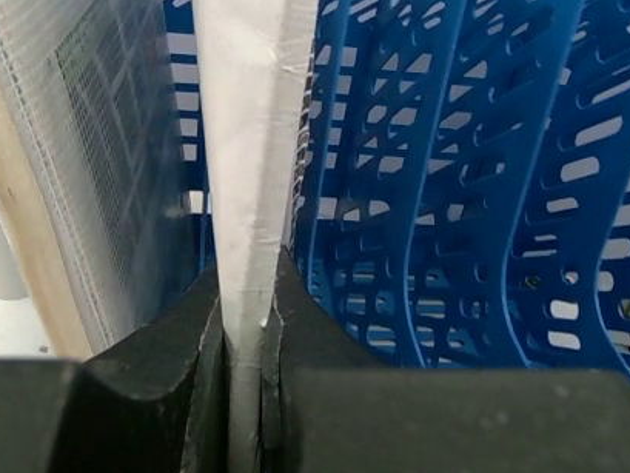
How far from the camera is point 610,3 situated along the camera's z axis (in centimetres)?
32.2

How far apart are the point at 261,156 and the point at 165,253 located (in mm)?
264

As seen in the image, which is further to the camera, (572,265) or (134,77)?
(572,265)

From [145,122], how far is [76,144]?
103 mm

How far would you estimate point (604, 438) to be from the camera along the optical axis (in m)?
0.033

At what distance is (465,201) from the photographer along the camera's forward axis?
0.363 m

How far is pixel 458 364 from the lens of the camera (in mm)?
368

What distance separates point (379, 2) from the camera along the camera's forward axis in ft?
1.191

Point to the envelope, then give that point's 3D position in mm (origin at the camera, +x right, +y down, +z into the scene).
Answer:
(256, 46), at (-8, -25, 79)

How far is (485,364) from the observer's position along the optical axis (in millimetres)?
342

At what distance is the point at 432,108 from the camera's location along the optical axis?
0.935 feet

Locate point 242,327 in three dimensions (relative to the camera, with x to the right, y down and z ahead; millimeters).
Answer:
(-12, 14, 96)

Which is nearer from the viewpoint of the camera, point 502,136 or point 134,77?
point 134,77

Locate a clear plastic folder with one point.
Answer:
[16, 46]

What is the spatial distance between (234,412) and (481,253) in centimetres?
26.6

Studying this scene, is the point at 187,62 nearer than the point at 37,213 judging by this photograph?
No

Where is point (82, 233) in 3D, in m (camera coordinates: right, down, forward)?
(-0.077, -0.001, 0.196)

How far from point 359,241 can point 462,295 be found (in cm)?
6.8

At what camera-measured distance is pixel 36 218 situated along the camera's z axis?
0.168m
